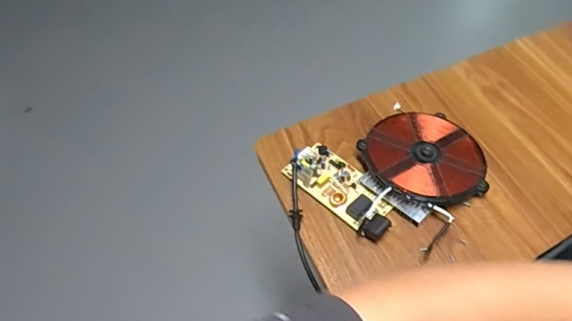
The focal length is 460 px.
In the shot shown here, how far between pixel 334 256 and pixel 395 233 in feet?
0.27

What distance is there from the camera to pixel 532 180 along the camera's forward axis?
569mm

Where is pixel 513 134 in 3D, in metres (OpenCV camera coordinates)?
(0.330, -0.040, 0.628)

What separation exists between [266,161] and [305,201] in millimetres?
93

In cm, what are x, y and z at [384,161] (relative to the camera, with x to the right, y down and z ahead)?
(12.5, 0.1, 57.1)

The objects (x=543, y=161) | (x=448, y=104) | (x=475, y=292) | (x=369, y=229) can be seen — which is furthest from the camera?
(x=448, y=104)

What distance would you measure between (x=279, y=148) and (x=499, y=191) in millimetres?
301

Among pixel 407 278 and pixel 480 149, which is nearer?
pixel 407 278

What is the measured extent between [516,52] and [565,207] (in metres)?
0.29

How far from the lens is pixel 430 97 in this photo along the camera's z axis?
0.68 meters

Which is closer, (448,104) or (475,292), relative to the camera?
(475,292)

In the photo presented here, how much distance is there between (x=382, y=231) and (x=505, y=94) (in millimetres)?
320

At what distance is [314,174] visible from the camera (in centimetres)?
59.6

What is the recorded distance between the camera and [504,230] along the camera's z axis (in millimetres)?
523

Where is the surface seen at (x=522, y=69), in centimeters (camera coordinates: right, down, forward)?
(37.1, -14.4, 68.6)

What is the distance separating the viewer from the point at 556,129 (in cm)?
61.9

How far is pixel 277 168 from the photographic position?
2.073 ft

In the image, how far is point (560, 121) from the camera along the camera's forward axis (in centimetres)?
62.5

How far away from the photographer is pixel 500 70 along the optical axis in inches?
27.17

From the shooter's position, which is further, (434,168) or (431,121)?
(431,121)

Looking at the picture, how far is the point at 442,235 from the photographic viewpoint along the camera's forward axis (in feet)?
1.73

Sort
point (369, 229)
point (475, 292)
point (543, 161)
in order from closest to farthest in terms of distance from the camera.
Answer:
point (475, 292) → point (369, 229) → point (543, 161)

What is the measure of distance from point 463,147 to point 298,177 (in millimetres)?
230
